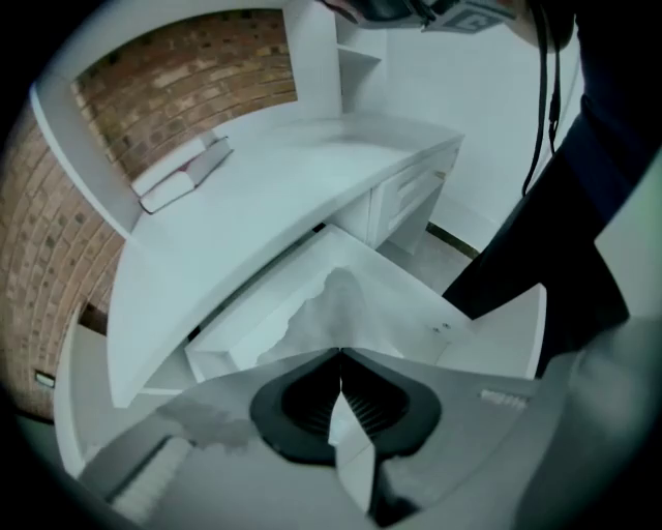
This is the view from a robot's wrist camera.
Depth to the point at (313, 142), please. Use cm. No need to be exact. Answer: That's 24 centimetres.
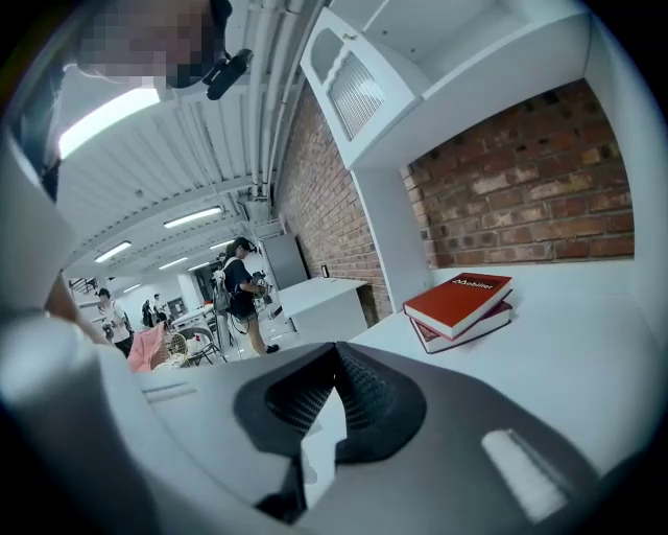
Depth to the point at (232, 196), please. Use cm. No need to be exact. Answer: That's 286 centimetres.
